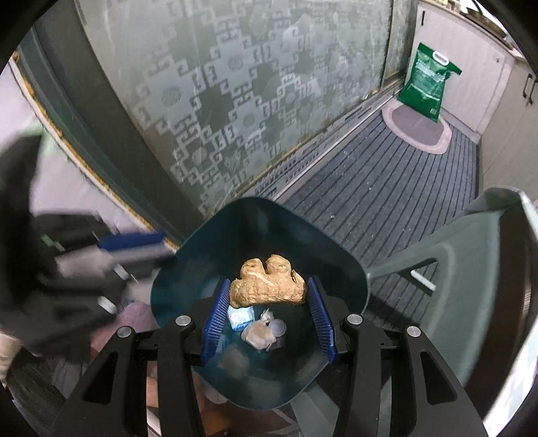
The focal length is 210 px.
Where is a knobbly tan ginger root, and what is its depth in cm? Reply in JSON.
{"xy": [267, 286], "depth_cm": 11.2}
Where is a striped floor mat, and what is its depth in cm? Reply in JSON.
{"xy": [387, 188], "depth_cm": 58.7}
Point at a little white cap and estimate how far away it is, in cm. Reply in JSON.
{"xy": [277, 328], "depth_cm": 41.3}
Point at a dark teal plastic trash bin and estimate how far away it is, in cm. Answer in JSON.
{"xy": [259, 235], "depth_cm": 34.9}
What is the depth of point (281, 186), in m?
0.550
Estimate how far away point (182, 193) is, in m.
0.329
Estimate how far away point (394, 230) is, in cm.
52.3
